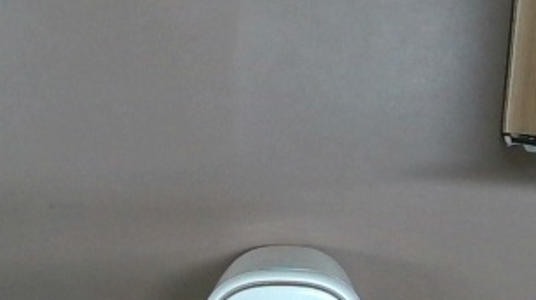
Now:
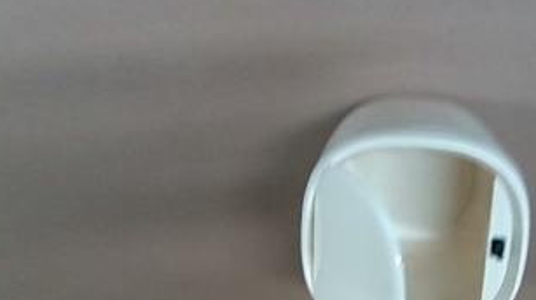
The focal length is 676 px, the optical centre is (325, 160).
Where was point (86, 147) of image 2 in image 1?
[14, 271]
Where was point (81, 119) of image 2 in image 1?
[14, 247]
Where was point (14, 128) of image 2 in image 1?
out of view
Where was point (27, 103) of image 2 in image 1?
out of view
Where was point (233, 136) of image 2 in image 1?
[142, 270]
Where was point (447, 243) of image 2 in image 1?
out of view
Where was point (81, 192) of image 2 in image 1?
out of view
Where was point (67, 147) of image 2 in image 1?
out of view
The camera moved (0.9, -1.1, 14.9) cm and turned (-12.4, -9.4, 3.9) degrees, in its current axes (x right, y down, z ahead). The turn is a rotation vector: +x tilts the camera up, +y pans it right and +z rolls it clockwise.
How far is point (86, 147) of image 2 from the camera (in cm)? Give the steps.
Match in image 1: (14, 271)
Lens distortion: small
With the camera's turn undone = (14, 271) rotated by (12.4, 9.4, -3.9) degrees = (146, 137)
Disparity in x = 146 − 86 = 60 px
Pixels from centre = 146 − 325 = -179 px
Depth = (focal length × move right − pixels from centre × move ahead) ÷ disparity = (676 × 0.9 − (-179) × 14.9) ÷ 60 = (608.4 − (-2667.1)) ÷ 60 = 3275.5 ÷ 60 = 54.6 cm
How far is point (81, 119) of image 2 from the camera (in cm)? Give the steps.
Match in image 1: (14, 247)
Lens distortion: small
With the camera's turn undone = (14, 247) rotated by (12.4, 9.4, -3.9) degrees = (143, 115)
Disparity in x = 143 − 81 = 62 px
Pixels from centre = 143 − 325 = -182 px
Depth = (focal length × move right − pixels from centre × move ahead) ÷ disparity = (676 × 0.9 − (-182) × 14.9) ÷ 62 = (608.4 − (-2711.8)) ÷ 62 = 3320.2 ÷ 62 = 53.6 cm
